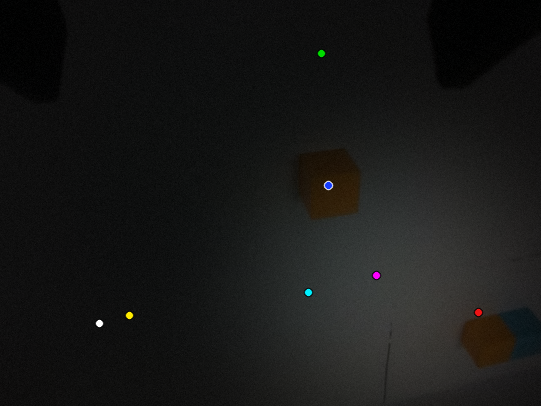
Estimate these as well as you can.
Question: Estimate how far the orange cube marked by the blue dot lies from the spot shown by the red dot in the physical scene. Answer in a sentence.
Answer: From the spot shown by the red dot to the orange cube marked by the blue dot it is 26.4 centimeters.

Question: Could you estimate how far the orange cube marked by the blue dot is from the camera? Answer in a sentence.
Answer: In this image, the depth of the orange cube marked by the blue dot is roughly 34.7 centimeters.

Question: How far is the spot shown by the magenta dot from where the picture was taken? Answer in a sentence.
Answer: Measured from the camera, the spot shown by the magenta dot is 46.0 centimeters away.

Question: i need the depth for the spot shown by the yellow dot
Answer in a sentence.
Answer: The spot shown by the yellow dot is at a depth of 43.9 centimeters.

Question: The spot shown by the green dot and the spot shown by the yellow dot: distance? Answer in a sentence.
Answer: The direct distance between the spot shown by the green dot and the spot shown by the yellow dot works out to 26.7 centimeters.

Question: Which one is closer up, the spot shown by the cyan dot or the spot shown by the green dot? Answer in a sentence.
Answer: Between the spot shown by the cyan dot and the spot shown by the green dot, the one closer to the camera is the spot shown by the green dot.

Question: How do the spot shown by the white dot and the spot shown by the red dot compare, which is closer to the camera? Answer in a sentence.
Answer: Between the spot shown by the white dot and the spot shown by the red dot, the lens is nearest to the spot shown by the white dot.

